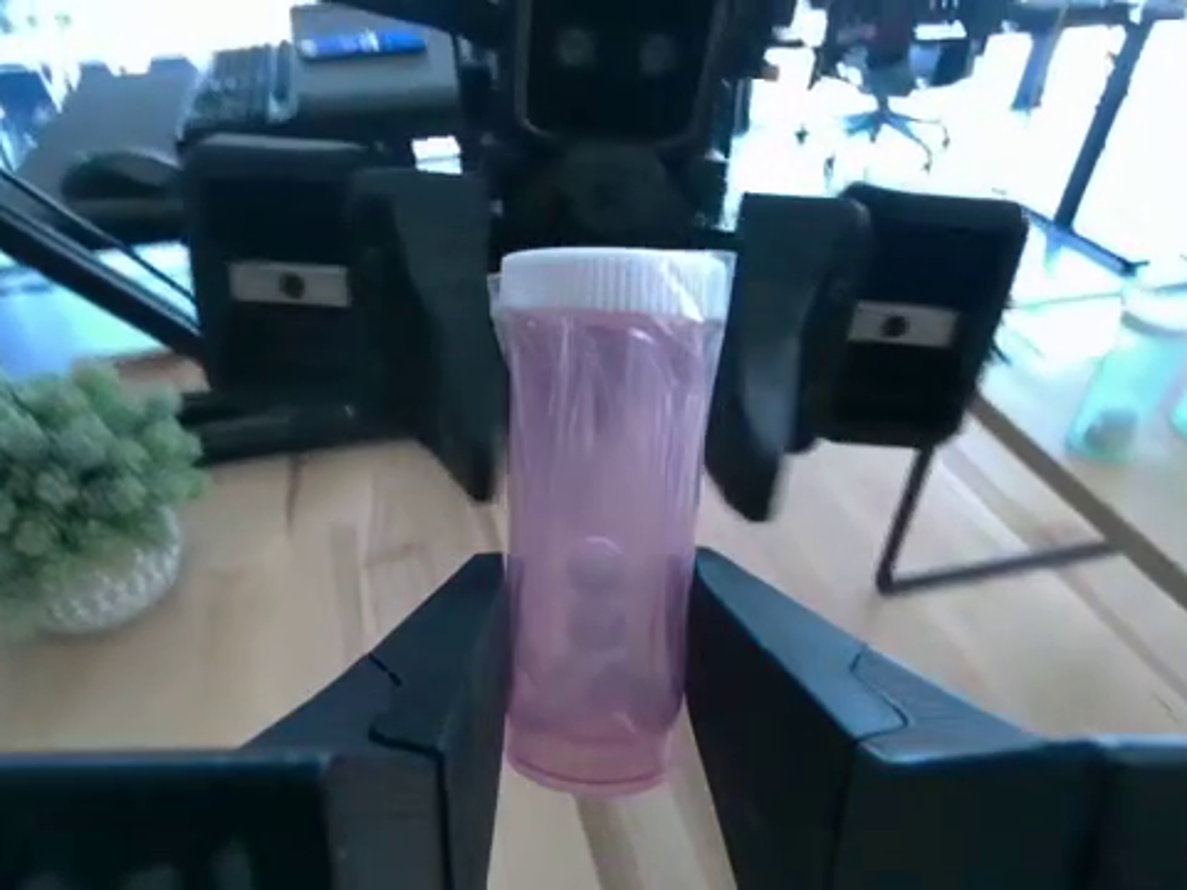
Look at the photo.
width of the pink medicine bottle in scene - 0.022 m
longest side of the pink medicine bottle - 0.064 m
depth to the pink medicine bottle - 0.093 m
